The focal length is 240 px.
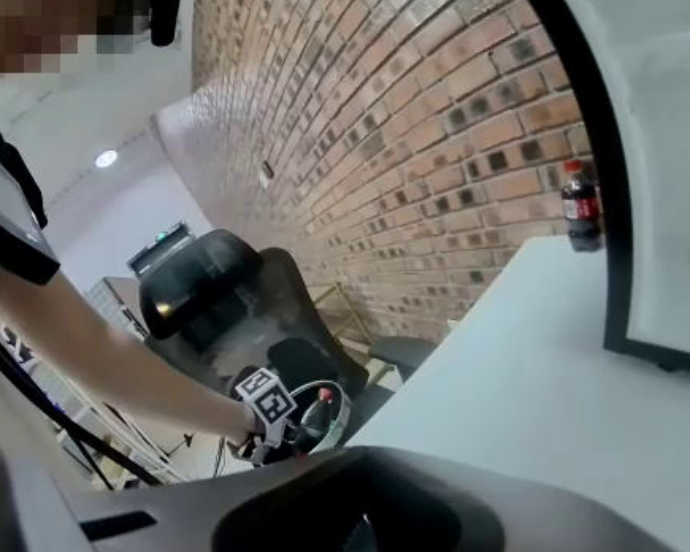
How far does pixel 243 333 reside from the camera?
643 millimetres

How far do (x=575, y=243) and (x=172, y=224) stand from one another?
6306mm

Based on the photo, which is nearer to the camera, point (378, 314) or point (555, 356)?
point (555, 356)

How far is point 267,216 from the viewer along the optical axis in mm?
1818

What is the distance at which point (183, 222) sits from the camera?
502.7cm

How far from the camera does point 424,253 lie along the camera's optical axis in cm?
77.4

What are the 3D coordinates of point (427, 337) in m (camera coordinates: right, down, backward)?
(0.384, 0.278, -1.044)

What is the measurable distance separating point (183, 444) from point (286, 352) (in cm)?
316.9

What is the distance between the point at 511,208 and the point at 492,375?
0.407 metres

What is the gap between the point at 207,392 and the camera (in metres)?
0.325

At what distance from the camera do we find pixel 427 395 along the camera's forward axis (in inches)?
10.13

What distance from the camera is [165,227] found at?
4806mm

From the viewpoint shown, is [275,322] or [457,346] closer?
[457,346]

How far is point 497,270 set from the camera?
1.885 ft

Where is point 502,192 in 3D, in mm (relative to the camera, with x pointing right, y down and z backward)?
(336, -196, -463)

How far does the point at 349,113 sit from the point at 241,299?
2.037 feet

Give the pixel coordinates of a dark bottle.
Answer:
(581, 205)

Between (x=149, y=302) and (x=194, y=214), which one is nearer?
(x=149, y=302)
